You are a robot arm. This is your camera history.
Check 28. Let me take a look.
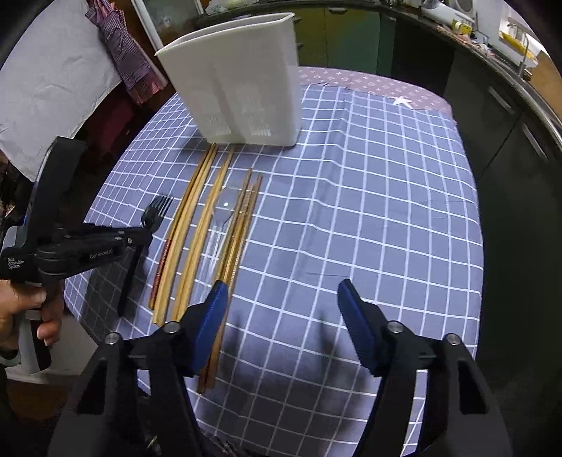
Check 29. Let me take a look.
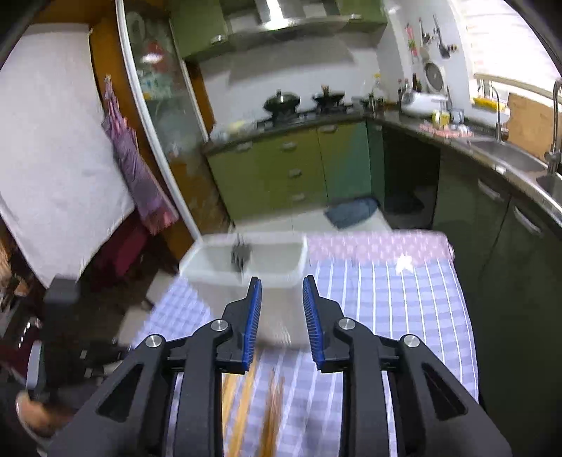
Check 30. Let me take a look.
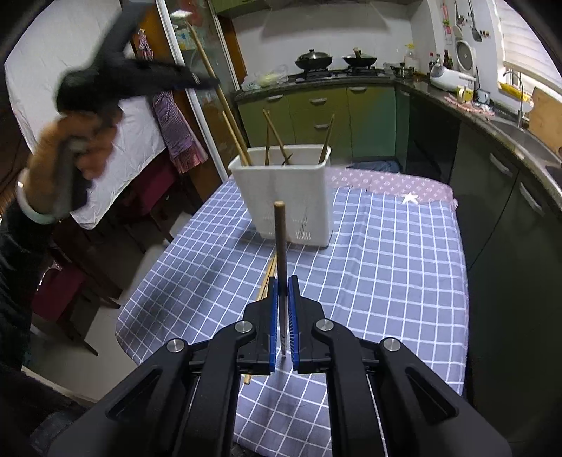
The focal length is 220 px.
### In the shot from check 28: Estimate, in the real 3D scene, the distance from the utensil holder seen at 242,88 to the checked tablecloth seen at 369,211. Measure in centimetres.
19.3 cm

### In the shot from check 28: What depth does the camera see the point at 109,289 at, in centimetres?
24.3 cm

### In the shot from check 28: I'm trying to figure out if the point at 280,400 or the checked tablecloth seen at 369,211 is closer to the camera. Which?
the point at 280,400

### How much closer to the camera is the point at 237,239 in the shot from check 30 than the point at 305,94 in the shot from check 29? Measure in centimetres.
133.2 cm

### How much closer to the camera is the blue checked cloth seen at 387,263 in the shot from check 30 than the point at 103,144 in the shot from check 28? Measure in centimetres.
58.3 cm

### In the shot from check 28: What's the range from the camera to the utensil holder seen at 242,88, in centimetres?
19.0 cm

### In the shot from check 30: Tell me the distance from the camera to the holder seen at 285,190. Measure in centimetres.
30.0 cm

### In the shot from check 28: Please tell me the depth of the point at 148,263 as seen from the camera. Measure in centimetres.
24.8 cm

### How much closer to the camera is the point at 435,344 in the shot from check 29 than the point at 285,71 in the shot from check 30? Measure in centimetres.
133.2 cm

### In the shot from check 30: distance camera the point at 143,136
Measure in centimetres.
101.7 cm

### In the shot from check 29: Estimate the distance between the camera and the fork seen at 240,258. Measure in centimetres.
25.9 cm

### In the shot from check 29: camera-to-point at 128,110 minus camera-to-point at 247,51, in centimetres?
-62.9 cm

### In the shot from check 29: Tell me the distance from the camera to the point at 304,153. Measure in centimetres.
158.6 cm

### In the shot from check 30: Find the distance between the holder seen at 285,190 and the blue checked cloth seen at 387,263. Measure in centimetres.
19.8 cm

